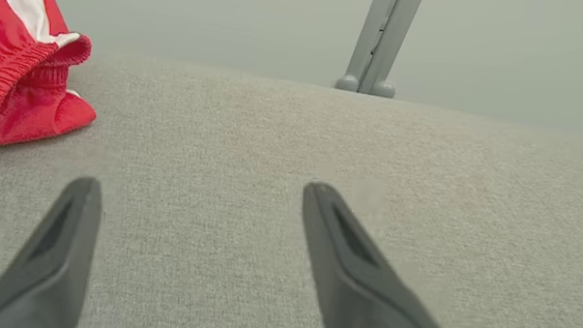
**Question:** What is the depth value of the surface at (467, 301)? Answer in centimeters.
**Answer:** 32.8 cm from the camera.

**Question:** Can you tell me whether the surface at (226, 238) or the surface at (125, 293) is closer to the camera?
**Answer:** That's the surface at (125, 293).

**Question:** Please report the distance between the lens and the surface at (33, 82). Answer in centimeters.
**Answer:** 33.7 cm or so.

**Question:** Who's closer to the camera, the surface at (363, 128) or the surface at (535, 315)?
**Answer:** The surface at (535, 315) is closer to the camera.

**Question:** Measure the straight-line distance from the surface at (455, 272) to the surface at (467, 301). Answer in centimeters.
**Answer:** Around 2.2 cm.

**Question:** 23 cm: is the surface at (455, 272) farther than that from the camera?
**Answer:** Yep

